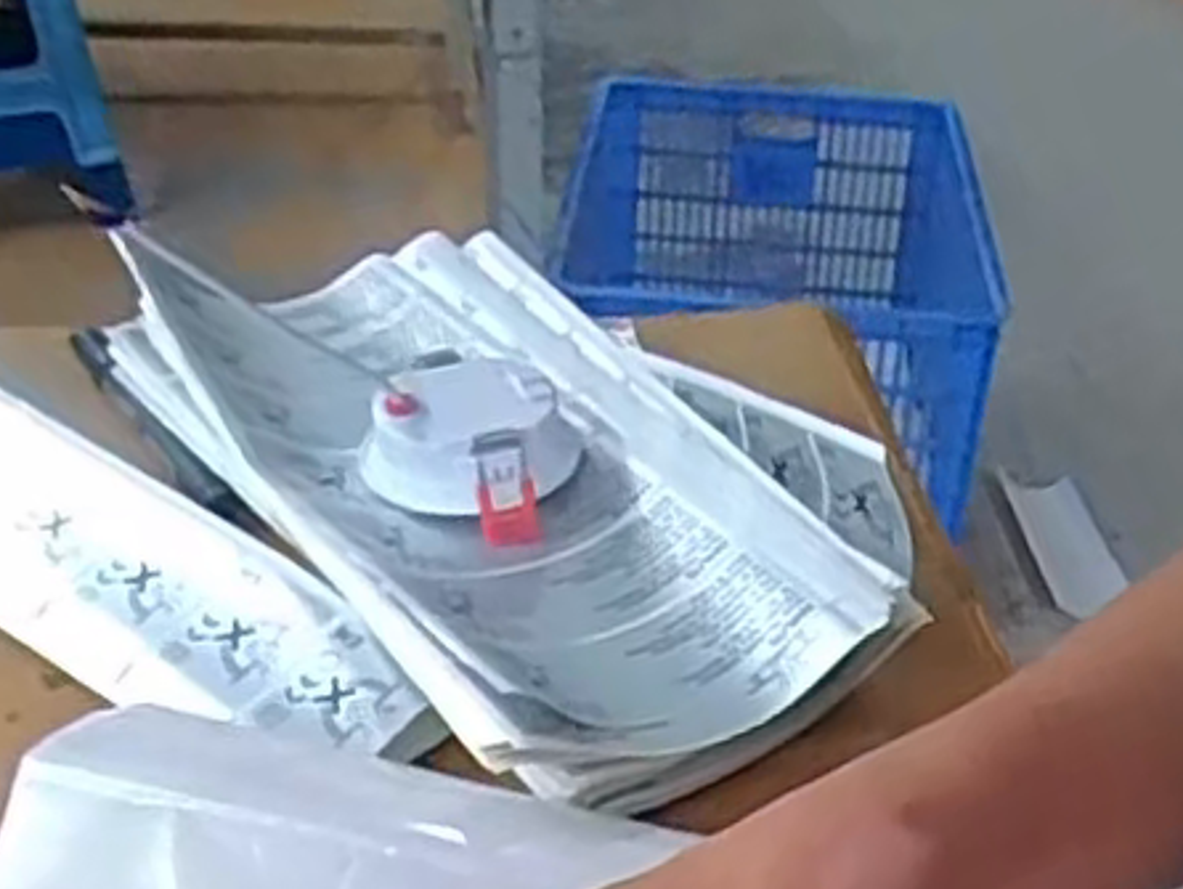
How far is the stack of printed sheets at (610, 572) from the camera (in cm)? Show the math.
Edges: (123, 222), (755, 757)
Physical size: about 28.4 cm
Size in pixels = sqrt((755 - 123)^2 + (757 - 222)^2) = 828 px
Focal length: about 1630 px
Depth = focal length * physical size / size in pixels = 1630 * 28.4 / 828 = 55.9 cm
